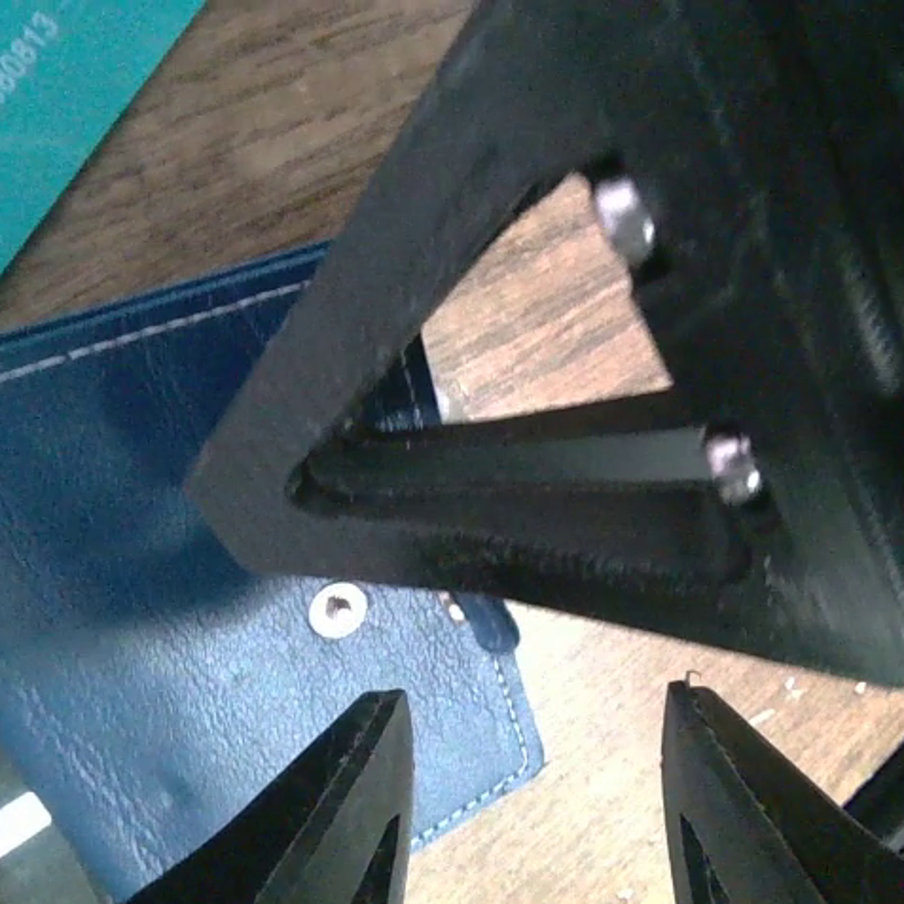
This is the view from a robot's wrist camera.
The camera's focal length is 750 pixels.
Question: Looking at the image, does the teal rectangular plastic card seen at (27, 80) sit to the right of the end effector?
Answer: No.

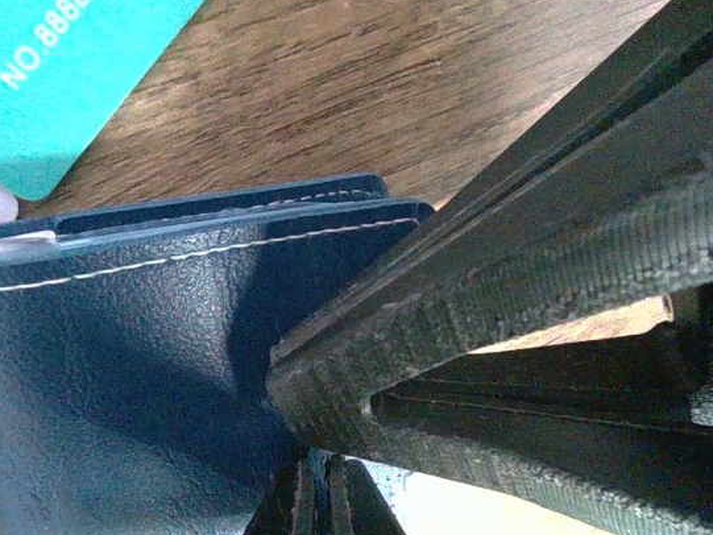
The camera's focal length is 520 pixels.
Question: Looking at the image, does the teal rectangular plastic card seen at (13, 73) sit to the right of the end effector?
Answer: No.

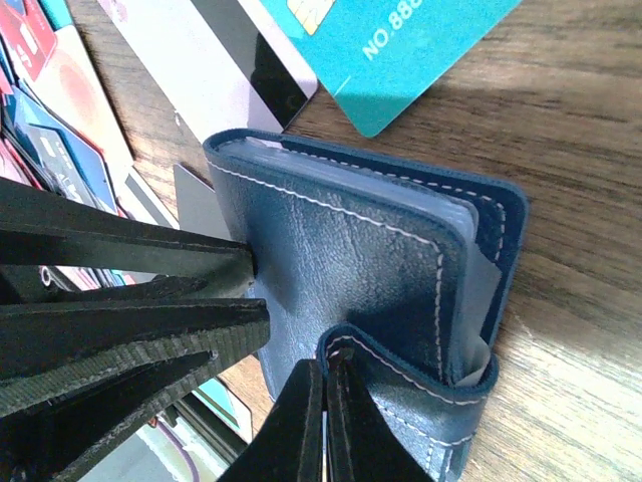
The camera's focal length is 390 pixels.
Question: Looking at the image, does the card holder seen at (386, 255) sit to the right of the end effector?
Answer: Yes.

